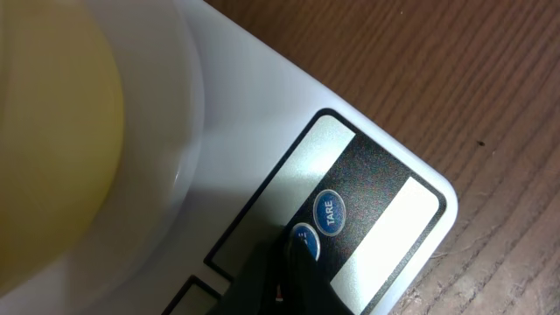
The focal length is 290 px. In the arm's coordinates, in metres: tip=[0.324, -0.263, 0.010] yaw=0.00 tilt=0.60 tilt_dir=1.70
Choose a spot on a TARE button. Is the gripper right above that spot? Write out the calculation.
TARE button: at (329, 209)
Spot straight below the gripper: (279, 257)
Error right in the image ≈ 0.016 m
Error up in the image ≈ 0.016 m
Image right, in the arm's axes = (cos(yaw), sin(yaw)) = (cos(0.00), sin(0.00)) = (1.000, 0.000)
Image up, in the arm's axes = (-sin(yaw), cos(yaw)) = (0.000, 1.000)
Move = error right × image right + error up × image up = 0.016 × (1.000, 0.000) + 0.016 × (0.000, 1.000) = (0.016, 0.016) m
New position = tip + move = (0.324, -0.263) + (0.016, 0.016) = (0.340, -0.247) m
Distance to move = √(0.016² + 0.016²) = 0.023 m
Lined up (within 0.02 m)? 0.023 ≥ 0.02, so no
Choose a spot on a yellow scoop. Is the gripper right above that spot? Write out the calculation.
Yellow scoop: at (61, 93)
Spot straight below the gripper: (279, 257)
Error right in the image ≈ -0.064 m
Error up in the image ≈ 0.050 m
Image right, in the arm's axes = (cos(yaw), sin(yaw)) = (cos(0.00), sin(0.00)) = (1.000, 0.000)
Image up, in the arm's axes = (-sin(yaw), cos(yaw)) = (0.000, 1.000)
Move = error right × image right + error up × image up = -0.064 × (1.000, 0.000) + 0.050 × (0.000, 1.000) = (-0.064, 0.050) m
New position = tip + move = (0.324, -0.263) + (-0.064, 0.050) = (0.260, -0.213) m
Distance to move = √((-0.064)² + 0.050²) = 0.081 m
Lined up (within 0.02 m)? 0.081 ≥ 0.02, so no
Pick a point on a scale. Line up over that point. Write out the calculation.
Scale: at (302, 170)
Spot straight below the gripper: (279, 257)
Error right in the image ≈ 0.007 m
Error up in the image ≈ 0.029 m
Image right, in the arm's axes = (cos(yaw), sin(yaw)) = (cos(0.00), sin(0.00)) = (1.000, 0.000)
Image up, in the arm's axes = (-sin(yaw), cos(yaw)) = (0.000, 1.000)
Move = error right × image right + error up × image up = 0.007 × (1.000, 0.000) + 0.029 × (0.000, 1.000) = (0.007, 0.029) m
New position = tip + move = (0.324, -0.263) + (0.007, 0.029) = (0.331, -0.234) m
Distance to move = √(0.007² + 0.029²) = 0.030 m
Already lined up (within 0.02 m)? 0.030 ≥ 0.02, so no
